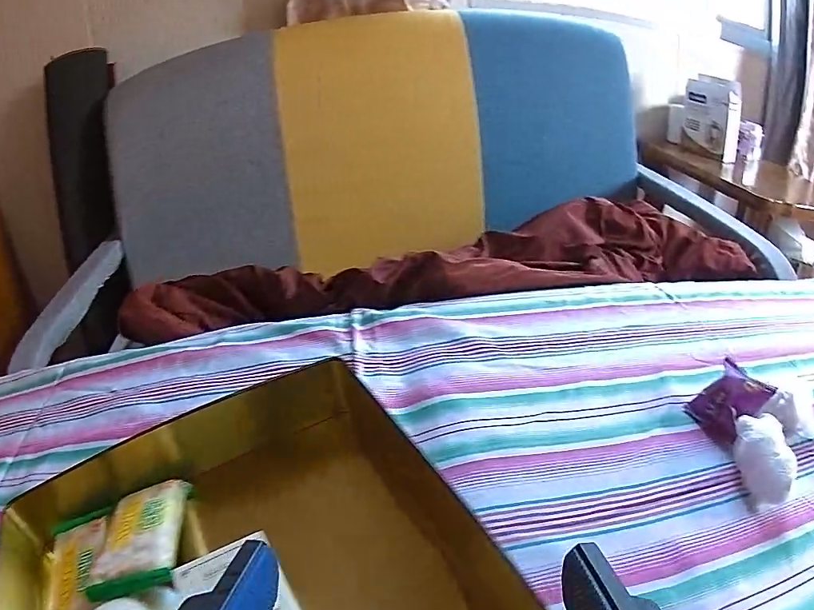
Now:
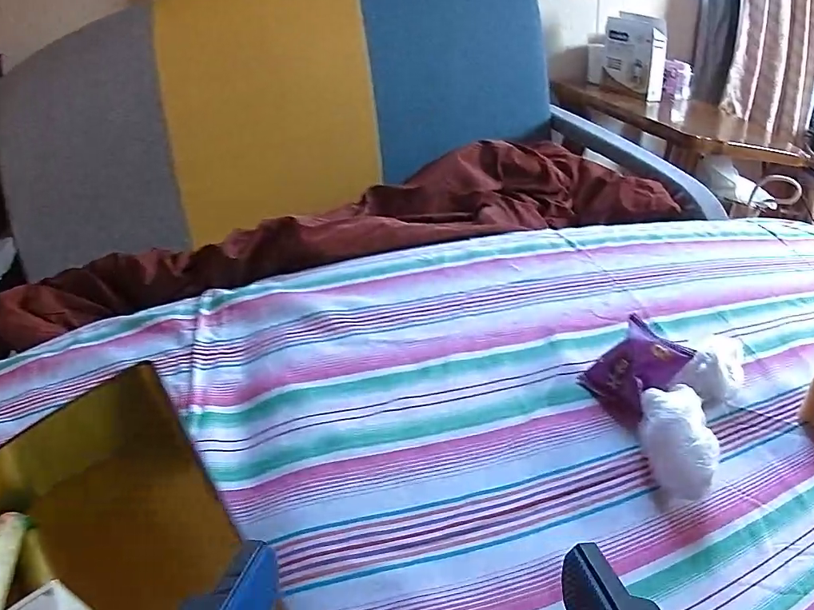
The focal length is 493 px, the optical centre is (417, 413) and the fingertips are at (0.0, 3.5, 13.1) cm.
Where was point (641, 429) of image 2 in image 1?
[735, 448]
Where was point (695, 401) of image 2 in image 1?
[777, 427]
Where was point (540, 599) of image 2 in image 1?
[666, 569]
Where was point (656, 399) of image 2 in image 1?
[748, 423]
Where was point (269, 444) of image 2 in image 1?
[438, 440]
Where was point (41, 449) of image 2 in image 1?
[206, 429]
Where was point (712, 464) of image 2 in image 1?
[791, 474]
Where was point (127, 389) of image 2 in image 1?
[312, 384]
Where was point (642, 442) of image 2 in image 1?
[736, 459]
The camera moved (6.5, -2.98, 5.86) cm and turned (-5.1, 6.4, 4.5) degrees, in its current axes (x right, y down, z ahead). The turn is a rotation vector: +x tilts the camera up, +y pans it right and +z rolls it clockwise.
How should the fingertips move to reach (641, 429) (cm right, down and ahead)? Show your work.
Match in image 1: (735, 448)
Lens distortion: noticeable, but triangulation still works here
Corrected for the turn = (735, 448) rotated by (5.1, -6.4, -4.5) degrees = (662, 382)
Disparity in y = 382 - 429 = -47 px
Pixels from centre = 382 - 413 = -31 px
Depth = (focal length * move down - pixels from centre * move ahead) / disparity = (493 * (-2.98) - (-31) * 5.86) / (-47) = (-1469.14 - (-181.66)) / (-47) = -1287.48 / (-47) = 27.4 cm
Right of the camera ~ 13.5 cm
Down from the camera ~ 0.9 cm
Offset = (right, down, depth) - fingertips = (13.5, 0.9, 27.4) - (0.0, 3.5, 13.1) = (13.5, -2.6, 14.3) cm
Would the fingertips close on that exact spot? no
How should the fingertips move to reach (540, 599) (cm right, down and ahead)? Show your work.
Match in image 1: (666, 569)
Lens distortion: too large to triangulate
Depth by eye ~ 21.9 cm
Right of the camera ~ 5.9 cm
Down from the camera ~ 8.9 cm
Offset = (right, down, depth) - fingertips = (5.9, 8.9, 21.9) - (0.0, 3.5, 13.1) = (5.9, 5.4, 8.8) cm
Would the fingertips close on that exact spot? no
